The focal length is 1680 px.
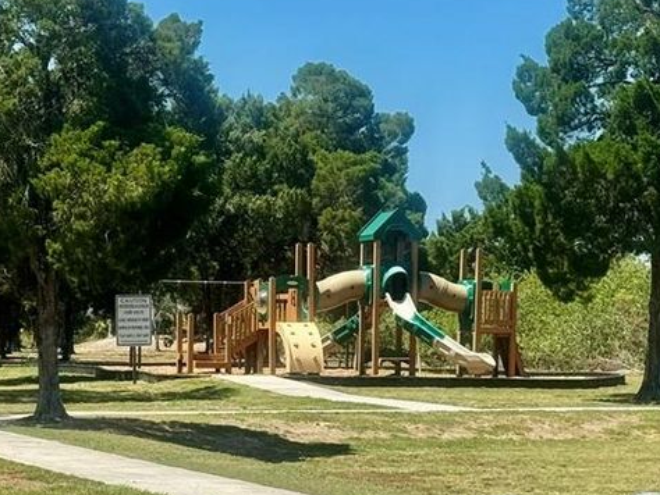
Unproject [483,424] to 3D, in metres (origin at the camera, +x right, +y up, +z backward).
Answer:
(2.72, -3.14, -29.58)

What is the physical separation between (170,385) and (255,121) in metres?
37.9

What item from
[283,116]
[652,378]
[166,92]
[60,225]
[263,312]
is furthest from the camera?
[283,116]

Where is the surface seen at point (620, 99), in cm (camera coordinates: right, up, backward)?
(693, 353, -4048)

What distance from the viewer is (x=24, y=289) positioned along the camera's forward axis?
3402 centimetres

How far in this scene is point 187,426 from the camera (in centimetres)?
2788

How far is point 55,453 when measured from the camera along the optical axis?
2127 cm

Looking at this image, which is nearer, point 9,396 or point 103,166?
point 103,166

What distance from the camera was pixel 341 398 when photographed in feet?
118

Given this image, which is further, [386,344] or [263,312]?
[386,344]

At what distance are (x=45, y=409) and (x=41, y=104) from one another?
4901 mm

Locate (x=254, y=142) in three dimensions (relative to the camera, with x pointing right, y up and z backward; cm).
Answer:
(-305, 422, -6776)

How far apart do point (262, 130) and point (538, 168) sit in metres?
31.7

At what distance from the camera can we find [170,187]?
87.7 ft

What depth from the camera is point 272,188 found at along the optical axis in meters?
65.2

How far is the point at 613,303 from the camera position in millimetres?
58497

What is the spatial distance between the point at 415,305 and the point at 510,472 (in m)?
24.8

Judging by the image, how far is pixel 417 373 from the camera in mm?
49550

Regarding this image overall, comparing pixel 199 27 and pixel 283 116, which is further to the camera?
pixel 283 116

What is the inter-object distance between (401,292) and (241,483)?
2884 centimetres

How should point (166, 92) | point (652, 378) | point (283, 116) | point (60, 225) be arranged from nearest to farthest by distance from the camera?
point (60, 225) → point (166, 92) → point (652, 378) → point (283, 116)

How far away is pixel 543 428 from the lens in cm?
2974

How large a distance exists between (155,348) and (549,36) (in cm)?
3494
